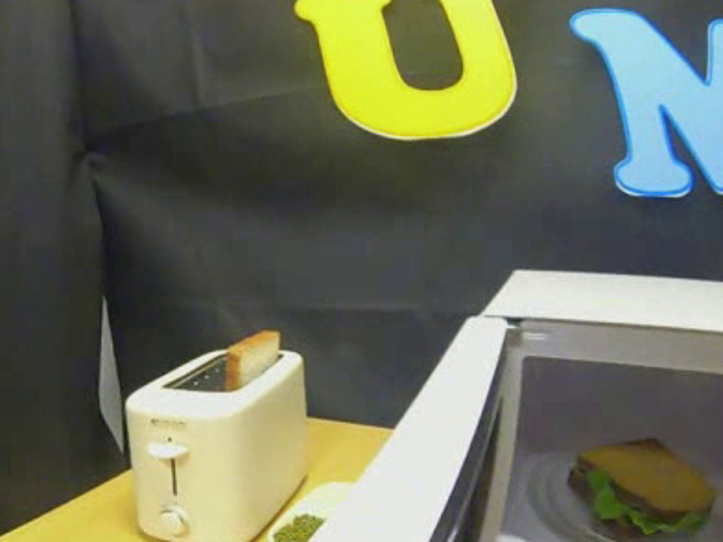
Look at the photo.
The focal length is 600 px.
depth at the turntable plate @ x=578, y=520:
45.8 cm
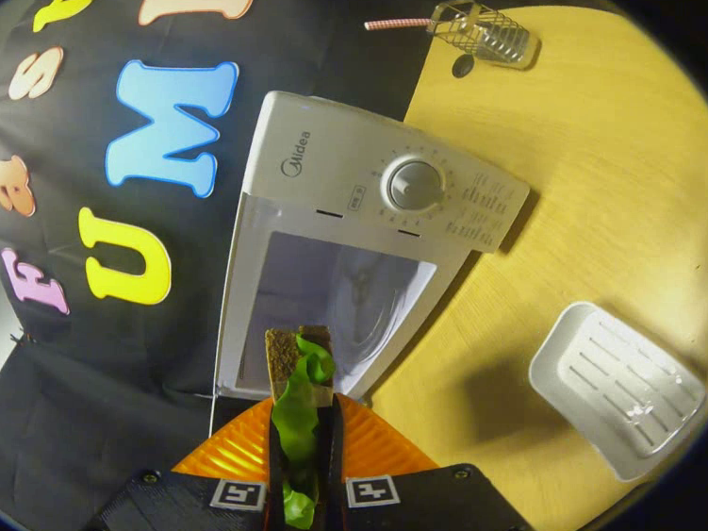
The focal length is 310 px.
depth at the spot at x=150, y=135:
51.7 cm
